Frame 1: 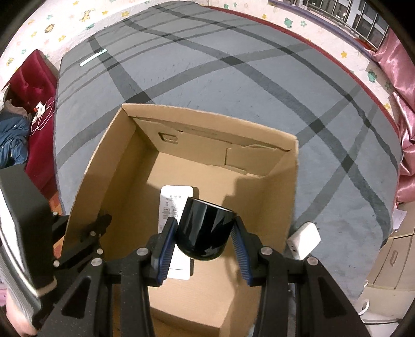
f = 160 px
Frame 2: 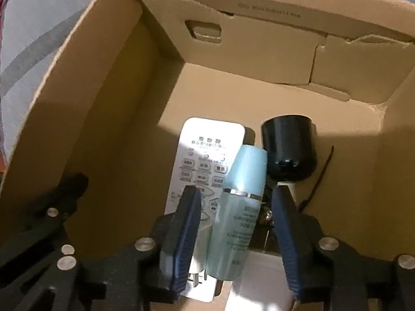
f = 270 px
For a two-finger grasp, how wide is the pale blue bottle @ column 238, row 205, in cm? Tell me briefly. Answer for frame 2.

Around 2.5 centimeters, I'd say.

